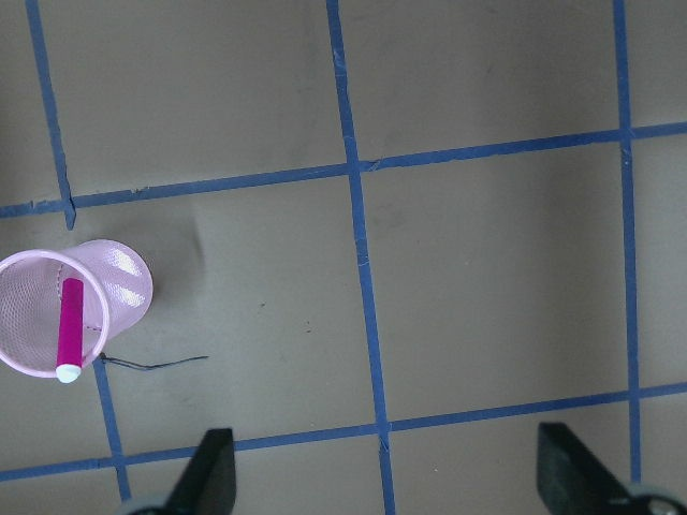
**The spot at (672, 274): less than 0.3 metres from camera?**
No.

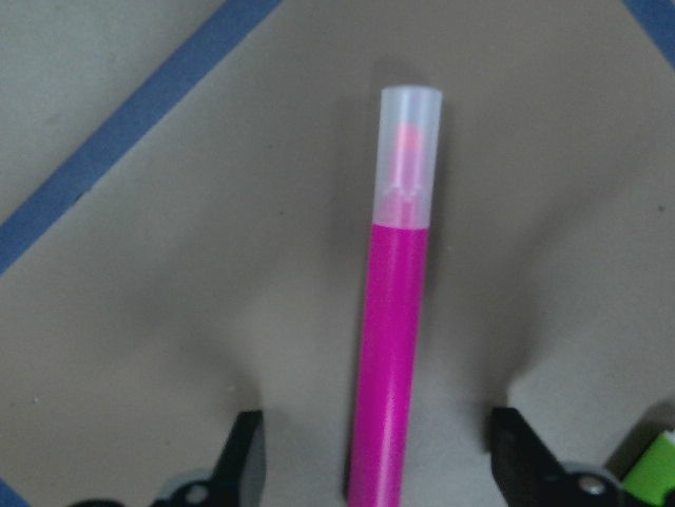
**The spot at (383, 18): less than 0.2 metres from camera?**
Yes.

